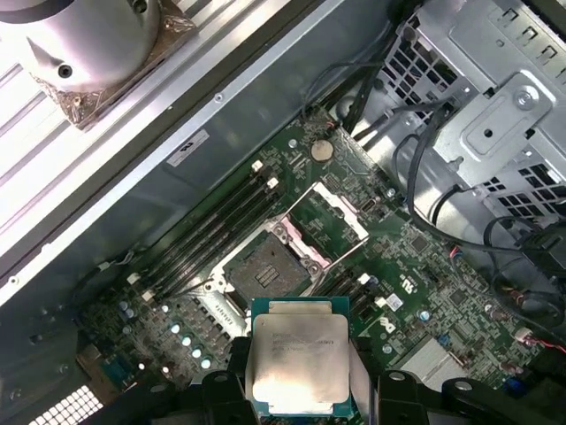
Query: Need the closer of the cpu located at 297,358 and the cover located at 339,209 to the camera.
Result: The nearer one is the cpu.
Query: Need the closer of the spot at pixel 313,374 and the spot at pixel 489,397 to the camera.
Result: The nearer one is the spot at pixel 489,397.
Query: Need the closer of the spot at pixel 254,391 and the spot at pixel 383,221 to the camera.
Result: The nearer one is the spot at pixel 254,391.
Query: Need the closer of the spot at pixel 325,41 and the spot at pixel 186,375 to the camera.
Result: The nearer one is the spot at pixel 325,41.
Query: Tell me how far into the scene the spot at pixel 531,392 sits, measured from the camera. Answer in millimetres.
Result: Close to 281 millimeters.
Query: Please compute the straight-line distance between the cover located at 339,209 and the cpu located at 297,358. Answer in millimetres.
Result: Straight line: 186 millimeters.
